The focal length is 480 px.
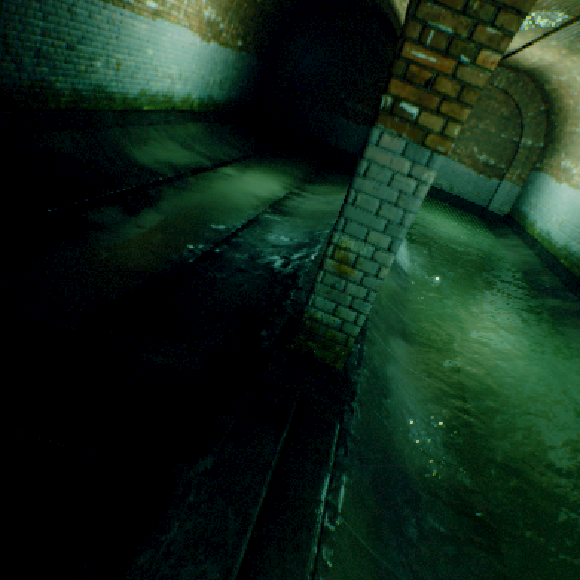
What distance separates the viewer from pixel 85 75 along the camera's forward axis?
7.64m

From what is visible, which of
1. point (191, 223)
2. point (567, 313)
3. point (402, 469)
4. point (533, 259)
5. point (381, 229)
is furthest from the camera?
point (533, 259)

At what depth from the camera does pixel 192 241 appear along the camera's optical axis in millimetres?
6467

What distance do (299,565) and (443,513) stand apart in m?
1.50

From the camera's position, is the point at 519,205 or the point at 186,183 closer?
the point at 186,183

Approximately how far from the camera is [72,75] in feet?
24.1

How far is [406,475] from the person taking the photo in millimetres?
3335

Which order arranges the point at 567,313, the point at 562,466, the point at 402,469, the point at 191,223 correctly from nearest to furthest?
the point at 402,469, the point at 562,466, the point at 191,223, the point at 567,313

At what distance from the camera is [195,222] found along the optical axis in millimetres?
7168

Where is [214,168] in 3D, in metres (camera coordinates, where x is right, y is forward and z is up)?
(-1.59, 10.49, 2.60)

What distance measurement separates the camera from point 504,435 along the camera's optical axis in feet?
15.4

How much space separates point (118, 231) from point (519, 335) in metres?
6.26

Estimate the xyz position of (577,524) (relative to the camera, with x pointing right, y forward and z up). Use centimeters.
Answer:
(242, 380, -197)

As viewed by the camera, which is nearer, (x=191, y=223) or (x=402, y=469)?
(x=402, y=469)

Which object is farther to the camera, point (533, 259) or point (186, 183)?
point (533, 259)

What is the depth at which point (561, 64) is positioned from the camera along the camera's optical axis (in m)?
11.7

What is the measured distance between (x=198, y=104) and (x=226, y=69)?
1.62 metres

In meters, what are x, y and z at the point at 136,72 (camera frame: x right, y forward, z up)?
(-2.76, 8.94, 3.92)

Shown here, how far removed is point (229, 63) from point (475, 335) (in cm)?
1004

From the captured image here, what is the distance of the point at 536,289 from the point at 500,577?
27.4 ft

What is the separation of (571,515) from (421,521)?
5.95ft

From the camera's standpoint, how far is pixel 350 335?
3248mm

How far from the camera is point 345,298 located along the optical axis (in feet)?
10.4
